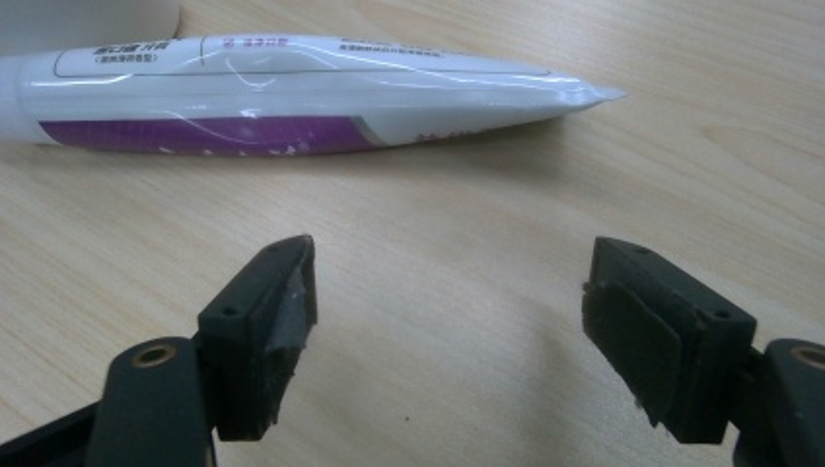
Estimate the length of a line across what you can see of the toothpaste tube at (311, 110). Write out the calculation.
Actual span ≈ 3.6 cm
Endpoints: (311, 35), (311, 152)
Span in the image = 152 - 35 = 117 px
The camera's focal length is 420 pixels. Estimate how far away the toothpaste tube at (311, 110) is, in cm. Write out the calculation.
Distance = focal length * actual span / span in the image = 420 * 3.6 / 117 = 12.9 cm
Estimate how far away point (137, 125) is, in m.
0.133
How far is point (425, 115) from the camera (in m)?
0.129
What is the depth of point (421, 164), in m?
0.146
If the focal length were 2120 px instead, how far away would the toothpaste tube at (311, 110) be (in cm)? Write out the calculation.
Distance = focal length * actual span / span in the image = 2120 * 3.6 / 117 = 65.2 cm
